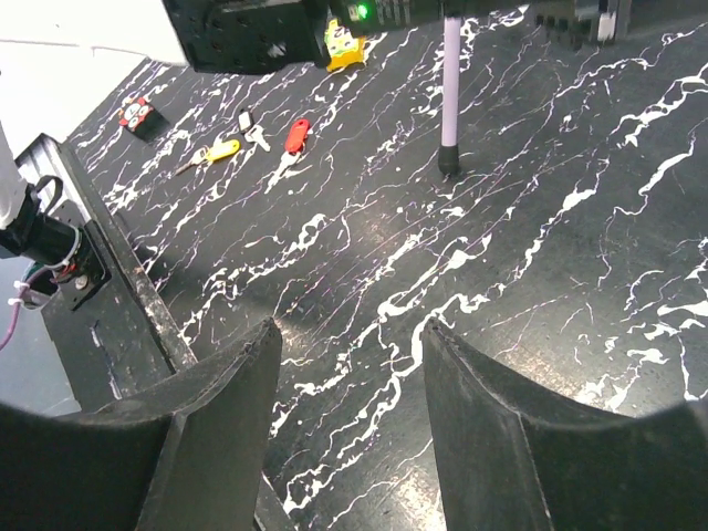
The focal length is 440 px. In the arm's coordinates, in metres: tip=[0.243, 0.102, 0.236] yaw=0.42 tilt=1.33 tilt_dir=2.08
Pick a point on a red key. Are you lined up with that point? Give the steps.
Red key: pixel (299, 132)
Spot straight below the gripper: (459, 412)
Offset right in the image ≈ -0.153 m
Offset up in the image ≈ 0.328 m
Image right, in the arm's axes = (cos(yaw), sin(yaw)) = (cos(0.42), sin(0.42)) = (0.913, 0.408)
Image up, in the arm's axes = (-sin(yaw), cos(yaw)) = (-0.408, 0.913)
Move = offset right × image right + offset up × image up = -0.153 × (0.913, 0.408) + 0.328 × (-0.408, 0.913) = (-0.274, 0.237) m
Goal = tip + move = (0.243, 0.102) + (-0.274, 0.237) = (-0.031, 0.339) m
Length of the move = √((-0.274)² + 0.237²) = 0.362 m
Lined up (within 0.02 m)? 0.362 ≥ 0.02, so no
